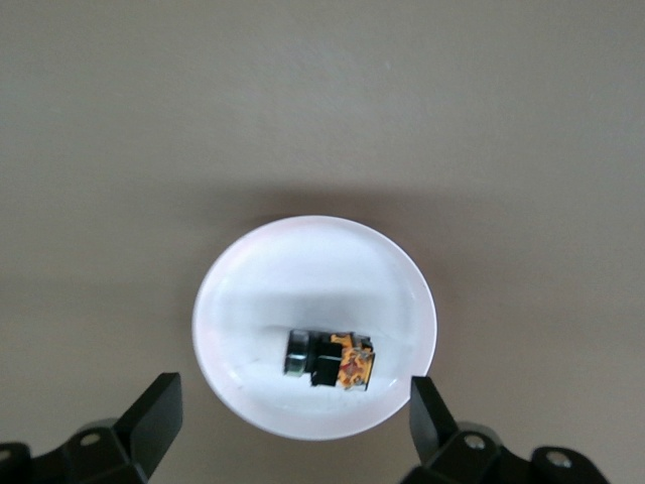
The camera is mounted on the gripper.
Question: What depth does the camera see the switch near (330, 361) at (centimeters)?
Answer: 29.1

Question: Is the surface at (404, 290) less than 10 cm out from the lens? Yes or no?
Answer: No.

Question: Tell me the distance from the camera to the plate near (302, 266). (in centimeters)
Answer: 30.4

Question: Where along the depth axis is the surface at (373, 422), counting from the camera (centimeters)?
Answer: 31.5

Question: distance from camera to the surface at (294, 256) (centimeters)?
Answer: 30.2

